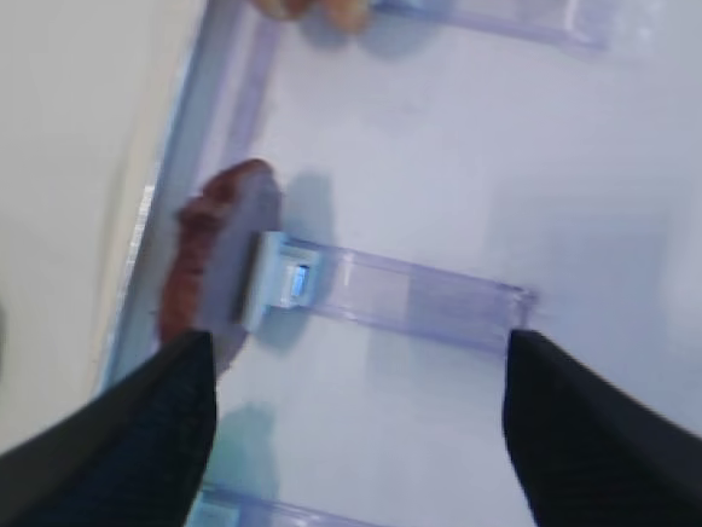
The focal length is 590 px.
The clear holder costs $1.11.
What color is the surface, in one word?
White
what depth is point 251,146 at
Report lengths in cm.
28.4
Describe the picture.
A robot gripper's dark fingers reach over a pale surface where a reddish-brown item stands on edge in a clear plastic holder, with parts of similar holders nearby.
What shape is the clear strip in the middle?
Long, flat rectangle
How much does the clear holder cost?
The clear holder costs $1.11.
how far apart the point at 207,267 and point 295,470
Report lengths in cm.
13.8
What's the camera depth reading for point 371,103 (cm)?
27.6
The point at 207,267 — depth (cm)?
19.1
